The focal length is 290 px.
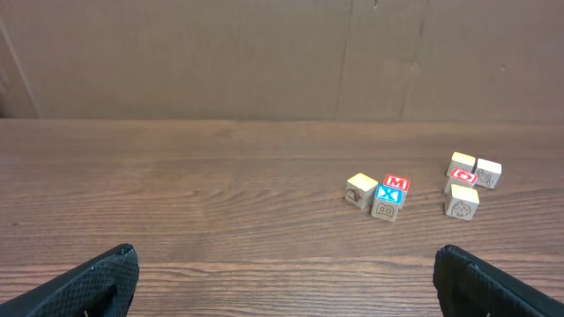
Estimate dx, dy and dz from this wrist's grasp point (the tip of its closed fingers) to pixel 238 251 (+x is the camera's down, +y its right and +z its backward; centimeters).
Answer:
(6.5, -4.7, -21.2)

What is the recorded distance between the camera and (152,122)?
0.587 m

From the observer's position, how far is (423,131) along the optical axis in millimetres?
588

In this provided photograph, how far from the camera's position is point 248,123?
59.7 centimetres

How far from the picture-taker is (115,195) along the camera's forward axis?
0.381 metres

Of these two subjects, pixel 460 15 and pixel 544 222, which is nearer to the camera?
pixel 544 222

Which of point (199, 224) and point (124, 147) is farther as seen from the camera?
point (124, 147)

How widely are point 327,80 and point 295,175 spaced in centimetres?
25.1

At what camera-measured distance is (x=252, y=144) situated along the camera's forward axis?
52.0 centimetres

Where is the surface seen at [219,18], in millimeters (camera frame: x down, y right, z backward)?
(-261, -117, -529)

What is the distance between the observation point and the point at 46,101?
1.989 feet

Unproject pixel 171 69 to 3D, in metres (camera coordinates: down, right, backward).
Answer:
(-0.182, -0.225, -0.573)

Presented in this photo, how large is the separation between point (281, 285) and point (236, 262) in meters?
0.053

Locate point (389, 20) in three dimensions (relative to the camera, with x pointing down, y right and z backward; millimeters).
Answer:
(-263, 201, -538)

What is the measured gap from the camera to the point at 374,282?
0.280 m

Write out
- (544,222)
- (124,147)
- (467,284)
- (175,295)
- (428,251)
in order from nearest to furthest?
1. (467,284)
2. (175,295)
3. (428,251)
4. (544,222)
5. (124,147)

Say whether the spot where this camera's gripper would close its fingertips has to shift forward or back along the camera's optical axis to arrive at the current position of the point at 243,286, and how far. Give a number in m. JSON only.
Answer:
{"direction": "forward", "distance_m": 0.176}

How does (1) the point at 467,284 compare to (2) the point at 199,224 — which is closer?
(1) the point at 467,284

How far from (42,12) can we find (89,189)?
385 millimetres

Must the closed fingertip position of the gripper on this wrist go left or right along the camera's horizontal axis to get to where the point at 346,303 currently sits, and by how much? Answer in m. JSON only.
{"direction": "right", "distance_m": 0.059}

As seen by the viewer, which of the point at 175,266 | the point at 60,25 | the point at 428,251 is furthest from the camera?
the point at 60,25

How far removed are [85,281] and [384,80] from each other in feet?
2.022

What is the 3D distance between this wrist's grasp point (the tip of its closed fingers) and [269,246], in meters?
0.229

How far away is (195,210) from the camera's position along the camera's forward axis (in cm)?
36.3

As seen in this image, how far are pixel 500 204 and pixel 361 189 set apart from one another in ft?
0.664

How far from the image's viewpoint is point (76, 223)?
1.100 ft

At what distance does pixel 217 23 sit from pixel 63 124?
0.371m
